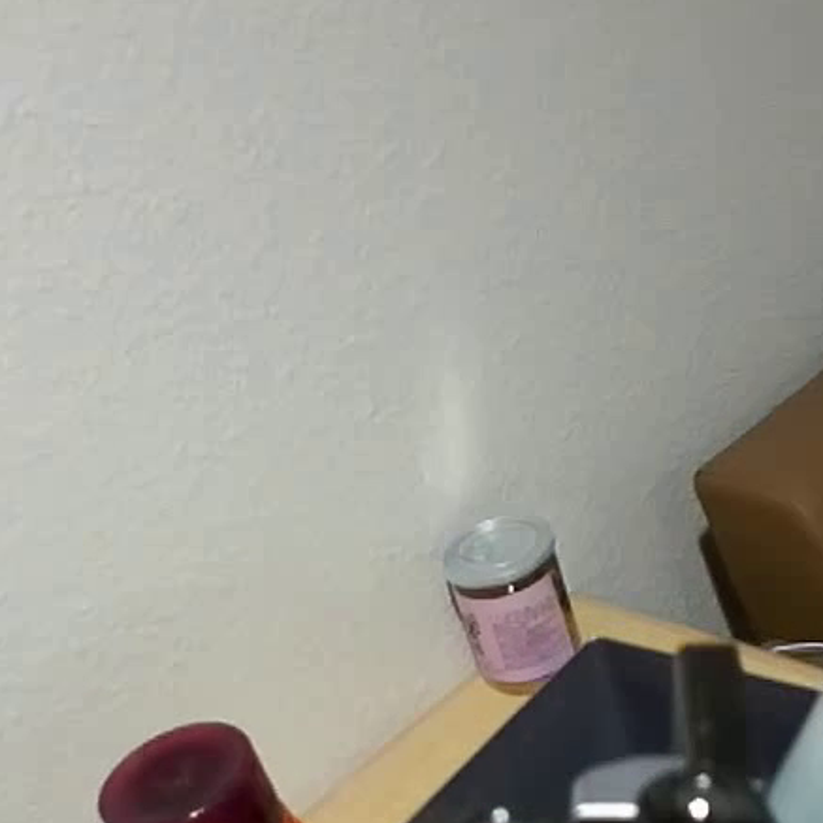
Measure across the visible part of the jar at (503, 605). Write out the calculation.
Actual size ≈ 8.4 cm
Endpoints: (458, 617), (566, 590)
Size in pixels = √((566 − 458)² + (617 − 590)²) = 111 px
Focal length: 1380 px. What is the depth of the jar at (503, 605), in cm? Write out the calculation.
Depth = focal length × actual size ÷ size in pixels = 1380 × 8.4 ÷ 111 = 104.4 cm
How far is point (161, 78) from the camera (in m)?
0.826
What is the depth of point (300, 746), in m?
1.009
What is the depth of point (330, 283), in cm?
94.2
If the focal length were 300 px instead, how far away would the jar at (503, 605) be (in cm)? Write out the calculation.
Depth = focal length × actual size ÷ size in pixels = 300 × 8.4 ÷ 111 = 22.7 cm
